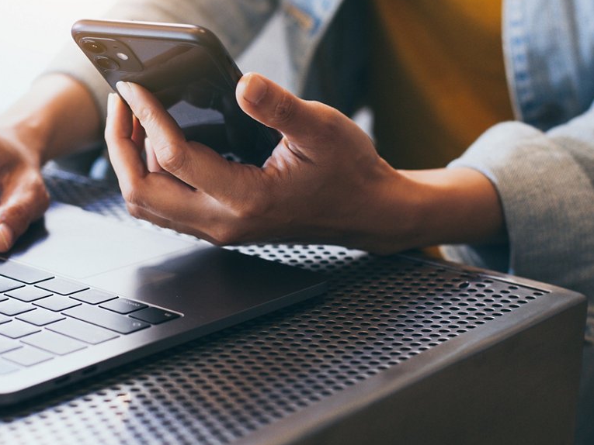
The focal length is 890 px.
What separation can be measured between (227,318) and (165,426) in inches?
3.9

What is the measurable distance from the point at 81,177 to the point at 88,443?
448 mm

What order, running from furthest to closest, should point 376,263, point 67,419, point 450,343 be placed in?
point 376,263
point 450,343
point 67,419

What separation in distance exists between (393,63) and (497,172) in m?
0.45

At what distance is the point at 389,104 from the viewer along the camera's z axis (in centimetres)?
112

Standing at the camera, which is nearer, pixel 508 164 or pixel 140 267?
pixel 140 267

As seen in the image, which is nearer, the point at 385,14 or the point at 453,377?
the point at 453,377

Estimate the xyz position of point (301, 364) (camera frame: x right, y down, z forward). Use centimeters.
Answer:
(0, 7, 43)

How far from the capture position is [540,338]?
492 mm

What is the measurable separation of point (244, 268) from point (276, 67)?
94cm

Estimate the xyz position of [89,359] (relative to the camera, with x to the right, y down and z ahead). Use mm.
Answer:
(-95, 63, 406)

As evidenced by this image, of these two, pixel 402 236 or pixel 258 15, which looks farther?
pixel 258 15

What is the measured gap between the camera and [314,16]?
3.36ft

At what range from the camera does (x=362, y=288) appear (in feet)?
1.78

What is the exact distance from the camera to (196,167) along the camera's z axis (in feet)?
1.69

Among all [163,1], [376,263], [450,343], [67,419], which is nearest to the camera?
[67,419]

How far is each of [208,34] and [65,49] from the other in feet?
1.53

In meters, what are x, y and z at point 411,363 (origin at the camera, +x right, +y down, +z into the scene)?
(0.05, 0.07, 0.43)

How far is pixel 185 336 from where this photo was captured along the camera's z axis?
44cm

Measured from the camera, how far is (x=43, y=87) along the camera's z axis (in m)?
0.82

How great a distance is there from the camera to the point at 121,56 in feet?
1.62

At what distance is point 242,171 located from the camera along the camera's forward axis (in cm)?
53

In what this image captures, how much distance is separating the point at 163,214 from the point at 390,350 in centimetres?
18
